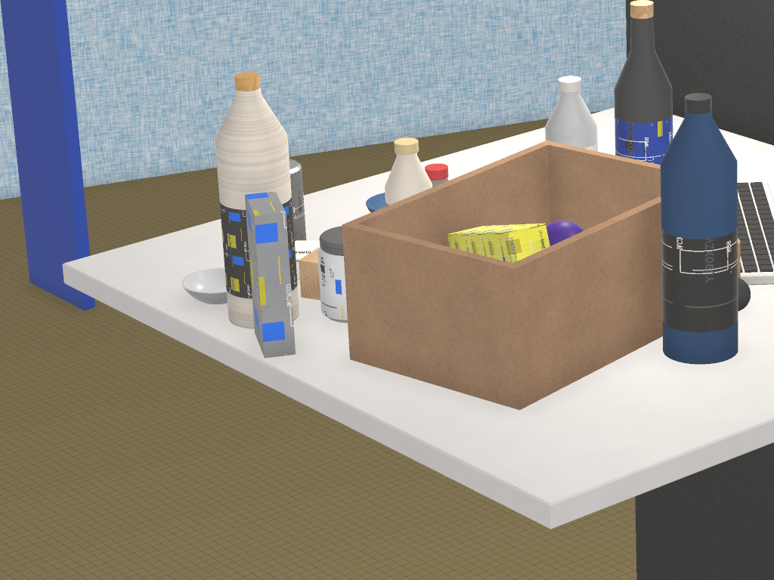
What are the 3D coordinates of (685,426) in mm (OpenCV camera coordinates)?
(329, 150, 2953)

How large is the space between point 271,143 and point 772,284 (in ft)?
2.146

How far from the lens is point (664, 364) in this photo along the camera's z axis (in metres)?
3.121

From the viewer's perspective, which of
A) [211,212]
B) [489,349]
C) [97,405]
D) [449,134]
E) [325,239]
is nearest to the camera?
[489,349]

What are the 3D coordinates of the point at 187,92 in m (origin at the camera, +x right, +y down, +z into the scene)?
(-0.504, -0.498, 6.763)

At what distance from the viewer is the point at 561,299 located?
303.3cm

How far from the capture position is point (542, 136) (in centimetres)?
395.6

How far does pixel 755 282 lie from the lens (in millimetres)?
3342

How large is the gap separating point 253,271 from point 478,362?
1.083ft

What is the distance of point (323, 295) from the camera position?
10.819 feet

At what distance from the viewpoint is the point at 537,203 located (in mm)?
3374

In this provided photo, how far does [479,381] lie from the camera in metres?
3.046

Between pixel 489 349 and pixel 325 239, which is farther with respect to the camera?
pixel 325 239

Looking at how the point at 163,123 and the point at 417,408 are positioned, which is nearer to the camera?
the point at 417,408

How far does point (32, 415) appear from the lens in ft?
17.742

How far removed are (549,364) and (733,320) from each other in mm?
236

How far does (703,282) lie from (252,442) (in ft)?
7.413
